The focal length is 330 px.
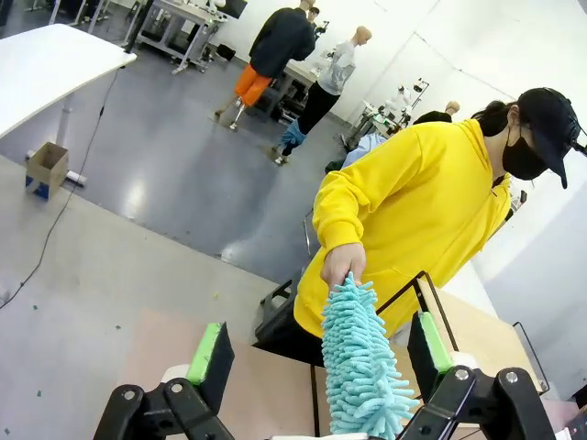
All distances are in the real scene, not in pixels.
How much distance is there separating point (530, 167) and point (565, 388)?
3109 mm

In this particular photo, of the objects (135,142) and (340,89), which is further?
(340,89)

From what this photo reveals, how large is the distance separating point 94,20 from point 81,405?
4201mm

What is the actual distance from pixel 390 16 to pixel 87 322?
5.554 meters

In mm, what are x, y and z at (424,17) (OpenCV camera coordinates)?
(1997, -3536, 4263)

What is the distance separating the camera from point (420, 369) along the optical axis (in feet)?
0.404

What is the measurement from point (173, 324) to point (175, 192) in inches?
71.43

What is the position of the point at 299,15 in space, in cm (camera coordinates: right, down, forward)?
(-1.0, -225.9, 285.1)

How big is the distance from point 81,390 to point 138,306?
0.541 meters

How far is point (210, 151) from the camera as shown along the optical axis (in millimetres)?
2880

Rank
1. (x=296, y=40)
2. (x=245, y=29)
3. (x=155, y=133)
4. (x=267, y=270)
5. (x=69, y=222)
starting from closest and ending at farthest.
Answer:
(x=69, y=222), (x=267, y=270), (x=155, y=133), (x=296, y=40), (x=245, y=29)

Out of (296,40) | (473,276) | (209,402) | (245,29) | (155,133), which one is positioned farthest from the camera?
(245,29)

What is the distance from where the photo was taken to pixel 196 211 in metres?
2.230

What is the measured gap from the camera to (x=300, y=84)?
460.7 centimetres

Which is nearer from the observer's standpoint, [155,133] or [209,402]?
[209,402]

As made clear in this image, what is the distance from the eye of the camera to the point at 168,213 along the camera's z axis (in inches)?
80.94

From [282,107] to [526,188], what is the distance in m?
3.322

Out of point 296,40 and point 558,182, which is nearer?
point 558,182

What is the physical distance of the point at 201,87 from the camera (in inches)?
150.93

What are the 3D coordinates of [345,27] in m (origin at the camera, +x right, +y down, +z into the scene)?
(0.727, -3.402, 4.592)

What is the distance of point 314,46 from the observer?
319.4 cm

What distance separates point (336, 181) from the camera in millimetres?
712

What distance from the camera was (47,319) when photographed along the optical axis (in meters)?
1.116
